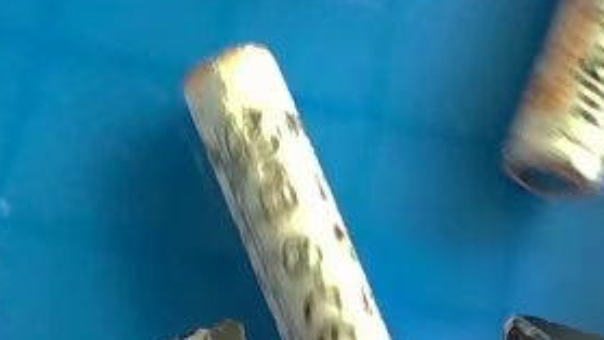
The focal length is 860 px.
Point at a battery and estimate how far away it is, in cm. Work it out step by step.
Location: (299, 247)
Endpoints: (243, 238), (333, 202)
Apparent span = √((333 − 243)² + (238 − 202)²) = 97 px
Physical span ≈ 1.3 cm
Depth = focal length × physical span ÷ apparent span = 860 × 1.3 ÷ 97 = 11.5 cm
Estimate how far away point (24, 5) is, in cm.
12.7
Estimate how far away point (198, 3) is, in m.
0.131
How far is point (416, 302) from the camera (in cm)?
12.7
